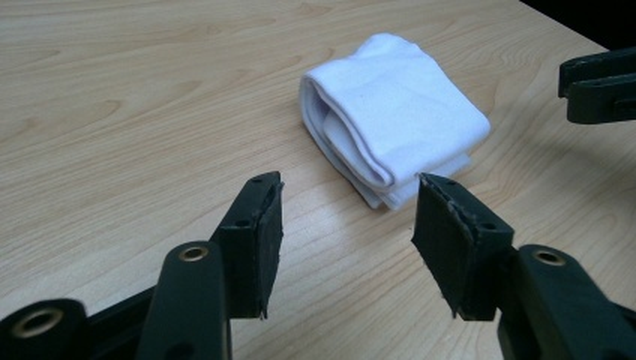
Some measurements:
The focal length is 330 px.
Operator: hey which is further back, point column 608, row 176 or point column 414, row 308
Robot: point column 608, row 176
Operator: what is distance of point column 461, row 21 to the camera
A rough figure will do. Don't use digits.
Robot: thirty-six centimetres
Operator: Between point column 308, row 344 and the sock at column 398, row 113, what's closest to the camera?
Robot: point column 308, row 344
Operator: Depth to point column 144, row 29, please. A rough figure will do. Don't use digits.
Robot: twenty-five centimetres
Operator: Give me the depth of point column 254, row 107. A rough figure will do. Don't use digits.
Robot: twenty-one centimetres
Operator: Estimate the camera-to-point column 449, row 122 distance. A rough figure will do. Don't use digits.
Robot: eighteen centimetres
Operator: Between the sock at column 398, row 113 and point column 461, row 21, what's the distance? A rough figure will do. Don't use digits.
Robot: twenty-six centimetres
